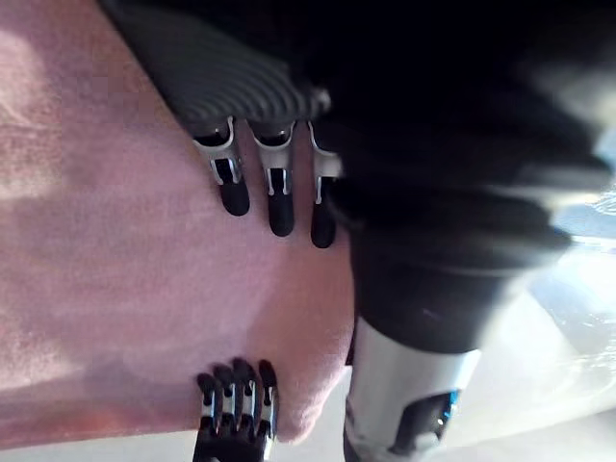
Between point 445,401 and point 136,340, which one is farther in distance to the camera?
point 136,340

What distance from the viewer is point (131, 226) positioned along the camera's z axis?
16.7 cm

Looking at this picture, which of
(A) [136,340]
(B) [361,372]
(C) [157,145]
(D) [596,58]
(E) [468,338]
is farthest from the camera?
(A) [136,340]

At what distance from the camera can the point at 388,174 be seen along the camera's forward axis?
2.58 inches

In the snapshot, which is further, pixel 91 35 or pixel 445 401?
pixel 91 35

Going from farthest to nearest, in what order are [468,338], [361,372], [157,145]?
[157,145]
[361,372]
[468,338]

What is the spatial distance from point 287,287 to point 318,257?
0.112 feet

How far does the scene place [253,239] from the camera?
6.99 inches

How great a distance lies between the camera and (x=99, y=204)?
15.7 centimetres

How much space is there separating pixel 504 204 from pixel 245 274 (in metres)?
0.149

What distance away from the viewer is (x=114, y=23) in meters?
0.061

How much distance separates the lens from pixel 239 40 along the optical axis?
6.1 centimetres

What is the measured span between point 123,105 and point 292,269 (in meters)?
0.123

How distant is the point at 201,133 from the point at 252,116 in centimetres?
2.7

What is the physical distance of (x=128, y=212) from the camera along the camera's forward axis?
0.533 ft

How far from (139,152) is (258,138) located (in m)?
0.074

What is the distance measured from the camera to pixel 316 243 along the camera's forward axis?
0.162 m

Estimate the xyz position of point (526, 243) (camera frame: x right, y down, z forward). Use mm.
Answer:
(50, 0, 69)

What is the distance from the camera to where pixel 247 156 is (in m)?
0.132

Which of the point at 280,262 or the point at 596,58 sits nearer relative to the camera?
the point at 596,58

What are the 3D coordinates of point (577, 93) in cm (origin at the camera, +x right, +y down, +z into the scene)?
(5.2, -3.0, 5.8)

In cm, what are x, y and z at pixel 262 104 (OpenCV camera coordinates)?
(-1.5, -3.8, 8.1)

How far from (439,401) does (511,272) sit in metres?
0.046
